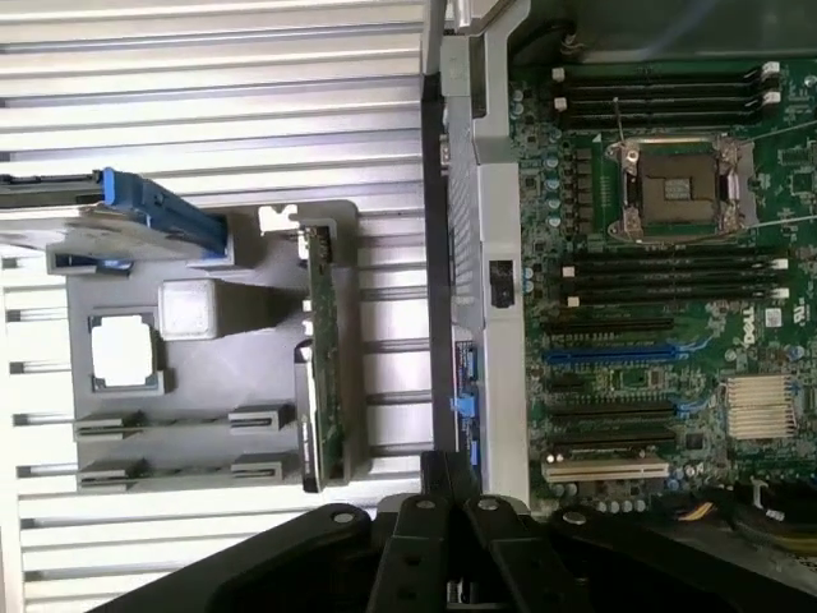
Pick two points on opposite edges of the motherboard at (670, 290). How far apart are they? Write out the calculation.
True size: about 30.4 cm
Endpoints: (662, 64), (678, 492)
Apparent size = sqrt((678 - 662)^2 + (492 - 64)^2) = 428 px
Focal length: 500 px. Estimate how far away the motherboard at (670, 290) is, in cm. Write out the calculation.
Distance = focal length * true size / apparent size = 500 * 30.4 / 428 = 35.5 cm
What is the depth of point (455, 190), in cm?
29.9
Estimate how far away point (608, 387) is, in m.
0.360
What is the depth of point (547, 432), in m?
0.360
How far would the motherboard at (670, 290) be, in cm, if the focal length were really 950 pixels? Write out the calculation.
Distance = focal length * true size / apparent size = 950 * 30.4 / 428 = 67.5 cm
